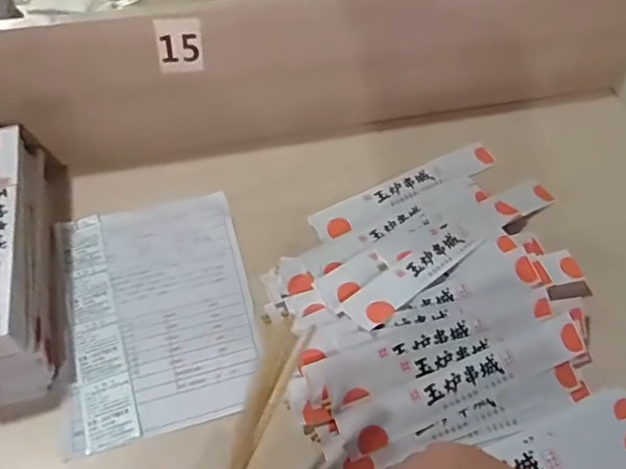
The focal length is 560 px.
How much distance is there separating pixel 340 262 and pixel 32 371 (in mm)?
331

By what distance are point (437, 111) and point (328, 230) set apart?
1.071ft

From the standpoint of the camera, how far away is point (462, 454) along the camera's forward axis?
1.432 feet

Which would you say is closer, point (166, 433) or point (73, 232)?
point (166, 433)

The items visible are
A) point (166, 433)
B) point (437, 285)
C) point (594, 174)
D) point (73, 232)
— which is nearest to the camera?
point (166, 433)

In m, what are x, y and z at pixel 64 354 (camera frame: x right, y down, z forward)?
(-0.257, 0.125, 0.596)

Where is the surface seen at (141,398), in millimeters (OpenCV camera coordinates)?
(-171, 164, 574)

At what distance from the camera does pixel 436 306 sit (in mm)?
594

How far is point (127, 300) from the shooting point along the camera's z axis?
2.088 ft

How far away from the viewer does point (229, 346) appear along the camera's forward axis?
1.998 ft

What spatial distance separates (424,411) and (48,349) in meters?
0.380

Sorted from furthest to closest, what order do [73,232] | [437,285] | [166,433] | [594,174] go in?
[594,174] → [73,232] → [437,285] → [166,433]

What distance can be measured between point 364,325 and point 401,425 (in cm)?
10.4

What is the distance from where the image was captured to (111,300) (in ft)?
2.087

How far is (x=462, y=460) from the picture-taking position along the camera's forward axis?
434 millimetres

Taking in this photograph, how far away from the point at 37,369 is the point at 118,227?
0.196m

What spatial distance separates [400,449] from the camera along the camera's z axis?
544 mm

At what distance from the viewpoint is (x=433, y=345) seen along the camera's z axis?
57.3 centimetres

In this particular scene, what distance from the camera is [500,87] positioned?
2.851 feet

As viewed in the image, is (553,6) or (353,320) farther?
(553,6)

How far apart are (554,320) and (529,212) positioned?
16.4 cm

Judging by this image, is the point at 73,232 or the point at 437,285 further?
the point at 73,232

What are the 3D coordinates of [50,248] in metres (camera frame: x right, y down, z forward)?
(-0.301, 0.016, 0.663)
